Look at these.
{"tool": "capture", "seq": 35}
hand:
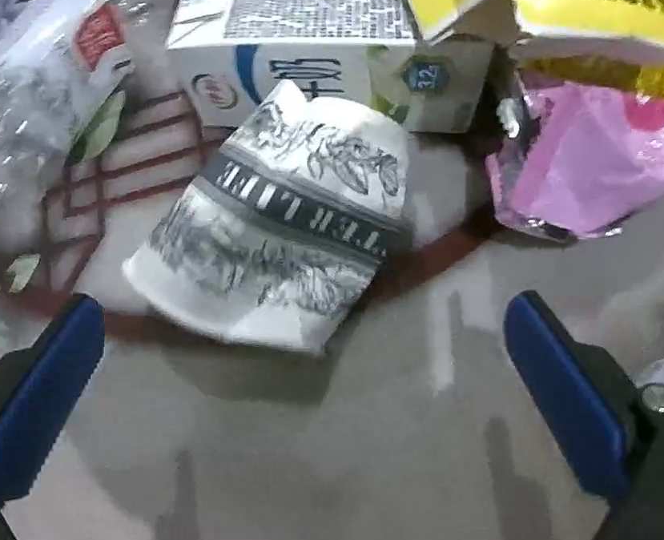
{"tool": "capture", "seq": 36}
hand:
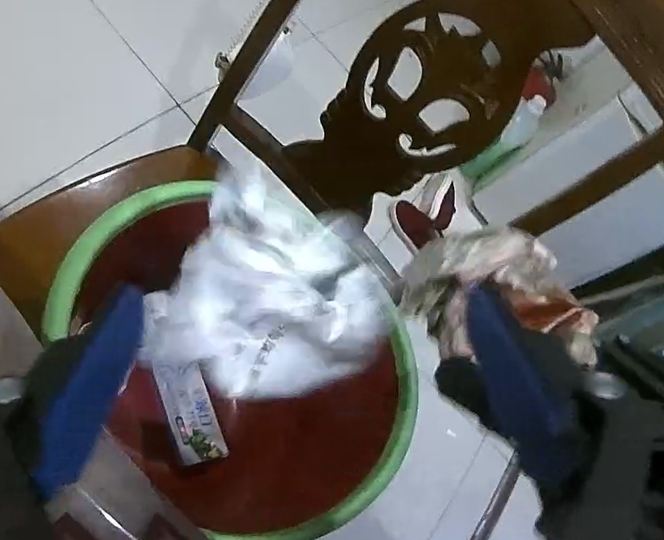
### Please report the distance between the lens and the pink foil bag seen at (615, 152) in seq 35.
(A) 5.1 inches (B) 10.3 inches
A

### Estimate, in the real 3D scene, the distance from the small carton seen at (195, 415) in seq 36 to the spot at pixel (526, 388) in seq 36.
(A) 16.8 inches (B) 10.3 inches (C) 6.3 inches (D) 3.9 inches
A

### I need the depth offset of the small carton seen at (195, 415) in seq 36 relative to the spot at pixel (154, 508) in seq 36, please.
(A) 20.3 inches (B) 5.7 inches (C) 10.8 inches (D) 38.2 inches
C

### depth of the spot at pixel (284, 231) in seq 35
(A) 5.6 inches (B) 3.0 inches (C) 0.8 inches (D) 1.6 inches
A

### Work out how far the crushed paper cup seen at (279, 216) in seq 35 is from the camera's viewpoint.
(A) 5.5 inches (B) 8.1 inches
A

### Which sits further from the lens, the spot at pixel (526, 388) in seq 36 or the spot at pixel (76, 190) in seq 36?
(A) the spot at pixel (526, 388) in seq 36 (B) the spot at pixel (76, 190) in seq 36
B

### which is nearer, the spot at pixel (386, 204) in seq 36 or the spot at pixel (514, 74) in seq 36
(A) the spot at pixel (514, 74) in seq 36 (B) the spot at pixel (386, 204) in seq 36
A

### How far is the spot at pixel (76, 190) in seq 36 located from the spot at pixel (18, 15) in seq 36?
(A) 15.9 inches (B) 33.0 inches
B

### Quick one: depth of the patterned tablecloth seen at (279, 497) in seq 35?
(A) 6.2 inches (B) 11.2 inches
A

